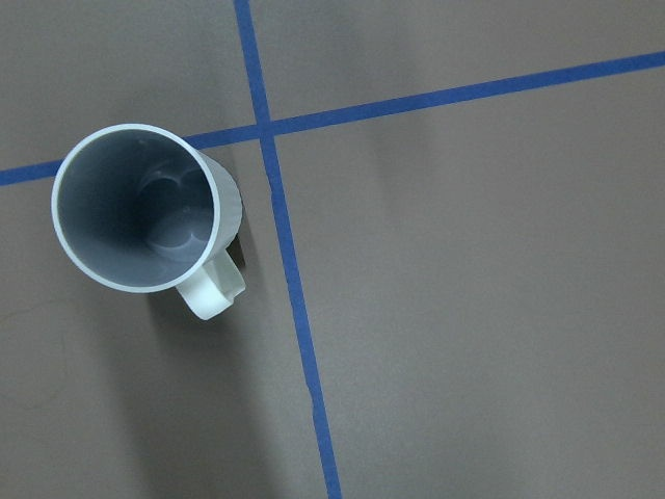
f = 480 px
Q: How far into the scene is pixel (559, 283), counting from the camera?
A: The depth is 35.0 centimeters.
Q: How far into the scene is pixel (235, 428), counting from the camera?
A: The depth is 35.1 centimeters.
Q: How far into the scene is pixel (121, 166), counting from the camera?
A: The depth is 28.5 centimeters.
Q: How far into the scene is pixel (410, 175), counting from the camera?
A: The depth is 33.8 centimeters.
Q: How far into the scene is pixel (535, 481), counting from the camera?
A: The depth is 36.4 centimeters.
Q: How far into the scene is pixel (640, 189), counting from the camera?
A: The depth is 34.5 centimeters.
